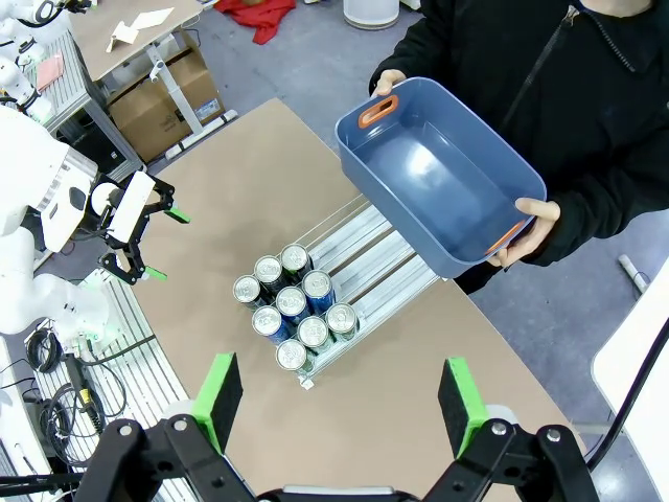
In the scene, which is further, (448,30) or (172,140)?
(172,140)

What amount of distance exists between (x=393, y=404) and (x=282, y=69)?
2.174 meters

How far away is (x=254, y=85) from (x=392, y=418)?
2.138 meters

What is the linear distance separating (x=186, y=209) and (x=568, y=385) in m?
1.748

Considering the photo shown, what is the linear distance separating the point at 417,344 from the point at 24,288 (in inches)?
34.34

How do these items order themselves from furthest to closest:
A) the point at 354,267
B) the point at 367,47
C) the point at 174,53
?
the point at 367,47 > the point at 174,53 > the point at 354,267

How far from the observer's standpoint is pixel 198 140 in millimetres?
2060

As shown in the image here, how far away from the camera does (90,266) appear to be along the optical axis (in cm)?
184.3

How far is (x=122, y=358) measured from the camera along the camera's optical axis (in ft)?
2.958

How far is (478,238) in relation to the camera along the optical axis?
0.546 meters

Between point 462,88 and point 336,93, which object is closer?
point 462,88

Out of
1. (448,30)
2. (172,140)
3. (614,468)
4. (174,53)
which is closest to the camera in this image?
(448,30)

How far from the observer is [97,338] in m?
0.901

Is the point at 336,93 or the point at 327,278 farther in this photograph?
the point at 336,93

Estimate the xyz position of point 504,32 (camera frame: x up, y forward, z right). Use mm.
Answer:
(348, 459, 263)

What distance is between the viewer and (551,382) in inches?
58.58

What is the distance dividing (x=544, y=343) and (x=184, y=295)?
1.559 m

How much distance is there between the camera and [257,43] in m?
2.317

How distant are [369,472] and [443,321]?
340 mm

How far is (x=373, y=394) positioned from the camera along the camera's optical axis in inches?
27.82

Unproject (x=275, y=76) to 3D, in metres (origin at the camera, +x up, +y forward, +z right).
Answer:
(1.164, 2.177, -0.362)

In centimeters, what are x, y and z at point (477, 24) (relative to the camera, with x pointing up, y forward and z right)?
(38.1, 49.2, 23.4)

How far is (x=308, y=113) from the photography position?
6.716ft
